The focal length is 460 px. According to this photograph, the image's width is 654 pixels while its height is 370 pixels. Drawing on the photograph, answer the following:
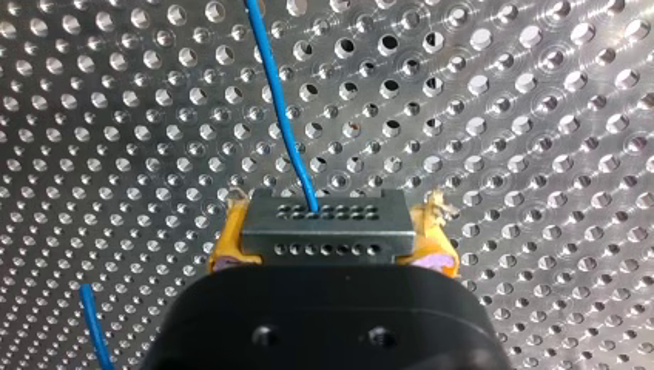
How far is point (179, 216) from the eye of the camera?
291 millimetres

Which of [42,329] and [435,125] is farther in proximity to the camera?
[42,329]

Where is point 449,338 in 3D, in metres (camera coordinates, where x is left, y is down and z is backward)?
(-0.019, 0.023, -0.072)

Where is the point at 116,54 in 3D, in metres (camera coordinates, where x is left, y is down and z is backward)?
(0.109, -0.071, -0.242)

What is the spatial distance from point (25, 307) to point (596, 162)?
41.9 centimetres

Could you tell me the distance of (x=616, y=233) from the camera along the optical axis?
234 mm

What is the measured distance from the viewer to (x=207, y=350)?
7.0 centimetres

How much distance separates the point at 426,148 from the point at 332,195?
2.30 inches

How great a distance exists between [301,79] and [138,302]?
0.731 feet

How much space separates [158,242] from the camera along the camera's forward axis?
30.7 centimetres

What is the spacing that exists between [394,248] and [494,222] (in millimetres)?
148

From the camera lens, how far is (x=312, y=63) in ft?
0.727

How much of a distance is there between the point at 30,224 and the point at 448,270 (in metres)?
0.313

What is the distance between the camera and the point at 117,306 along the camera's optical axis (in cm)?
35.2

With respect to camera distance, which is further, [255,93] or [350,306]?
[255,93]

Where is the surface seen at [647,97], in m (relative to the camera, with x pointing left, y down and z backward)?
(-0.139, -0.040, -0.200)

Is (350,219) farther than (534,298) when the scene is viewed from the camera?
No

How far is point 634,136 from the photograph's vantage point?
0.682ft

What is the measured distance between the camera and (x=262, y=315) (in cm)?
7.7

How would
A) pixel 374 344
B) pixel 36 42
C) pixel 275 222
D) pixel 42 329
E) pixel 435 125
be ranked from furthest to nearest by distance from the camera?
pixel 42 329 → pixel 36 42 → pixel 435 125 → pixel 275 222 → pixel 374 344

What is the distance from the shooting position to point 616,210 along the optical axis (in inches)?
8.97

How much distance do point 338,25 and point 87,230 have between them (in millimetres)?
227

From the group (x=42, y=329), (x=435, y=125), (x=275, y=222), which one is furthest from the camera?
(x=42, y=329)
